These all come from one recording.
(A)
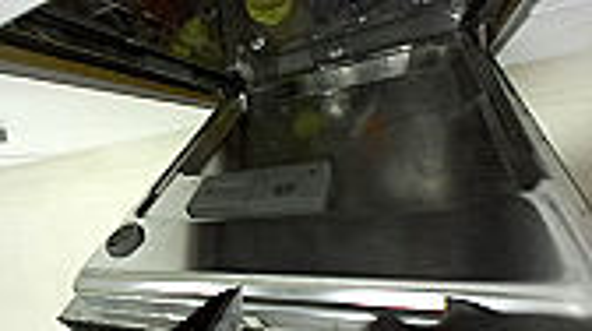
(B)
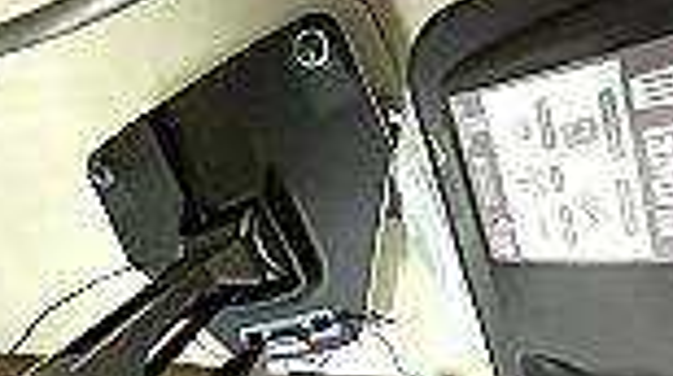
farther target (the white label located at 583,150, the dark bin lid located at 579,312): The dark bin lid.
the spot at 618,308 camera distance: 20 centimetres.
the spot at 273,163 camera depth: 66 centimetres.
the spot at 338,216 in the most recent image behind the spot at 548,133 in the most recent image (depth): 45 centimetres.
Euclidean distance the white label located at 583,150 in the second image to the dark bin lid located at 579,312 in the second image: 9 centimetres.
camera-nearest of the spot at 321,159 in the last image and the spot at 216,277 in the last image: The spot at 216,277 in the last image.
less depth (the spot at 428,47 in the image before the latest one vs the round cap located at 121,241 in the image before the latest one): The round cap located at 121,241 in the image before the latest one.
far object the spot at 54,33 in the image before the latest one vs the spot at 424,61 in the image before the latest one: The spot at 424,61 in the image before the latest one.
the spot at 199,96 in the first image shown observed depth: 75 centimetres.
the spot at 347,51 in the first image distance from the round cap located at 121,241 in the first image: 54 centimetres.
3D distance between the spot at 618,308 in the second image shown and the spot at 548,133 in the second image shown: 10 centimetres.
